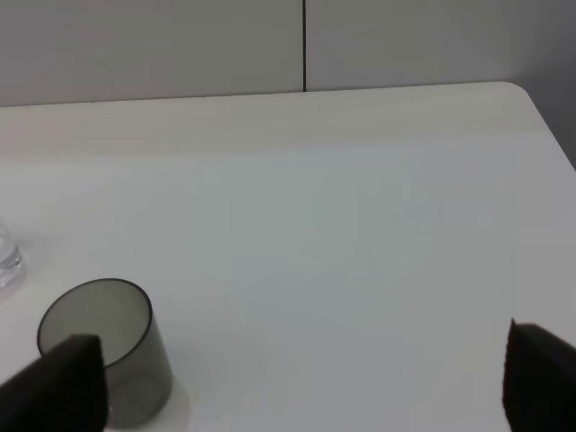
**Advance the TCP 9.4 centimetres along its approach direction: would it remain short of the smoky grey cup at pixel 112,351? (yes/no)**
Yes.

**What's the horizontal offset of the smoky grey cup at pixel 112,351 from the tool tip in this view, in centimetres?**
Left by 13.0 centimetres.

